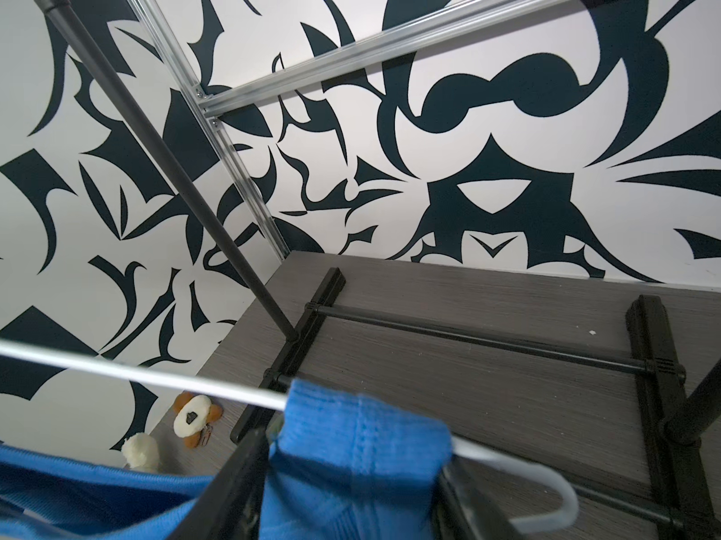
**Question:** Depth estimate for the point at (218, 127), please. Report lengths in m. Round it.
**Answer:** 0.70m

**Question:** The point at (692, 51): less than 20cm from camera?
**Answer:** No

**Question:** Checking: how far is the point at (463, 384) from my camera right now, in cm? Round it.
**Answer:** 47cm

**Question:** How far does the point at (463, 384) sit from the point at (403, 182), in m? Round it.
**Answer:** 0.36m

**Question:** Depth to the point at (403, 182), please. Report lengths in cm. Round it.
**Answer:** 60cm

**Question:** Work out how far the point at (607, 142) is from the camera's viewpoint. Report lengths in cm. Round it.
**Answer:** 42cm

